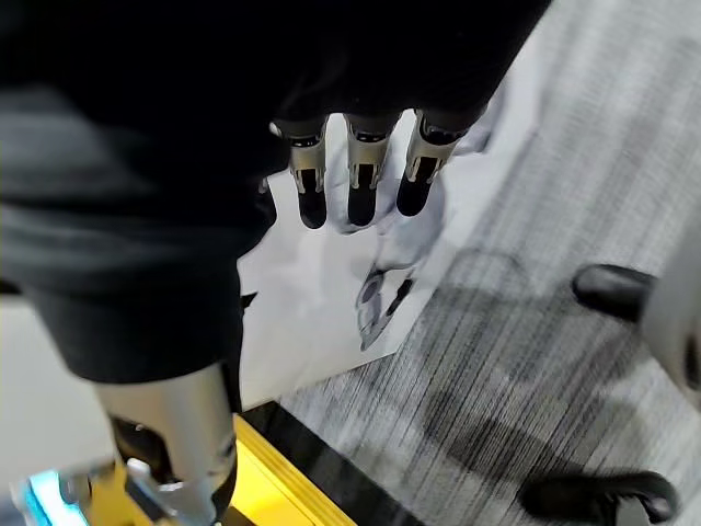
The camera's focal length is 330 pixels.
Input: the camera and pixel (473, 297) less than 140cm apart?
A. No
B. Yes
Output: B
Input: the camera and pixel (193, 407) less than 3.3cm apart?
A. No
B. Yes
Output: A
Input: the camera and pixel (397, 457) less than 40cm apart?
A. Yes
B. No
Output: B
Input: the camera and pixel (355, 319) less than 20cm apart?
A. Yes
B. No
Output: B
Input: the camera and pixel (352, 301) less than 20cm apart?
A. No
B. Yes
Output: A
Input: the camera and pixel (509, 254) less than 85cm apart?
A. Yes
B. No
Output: A
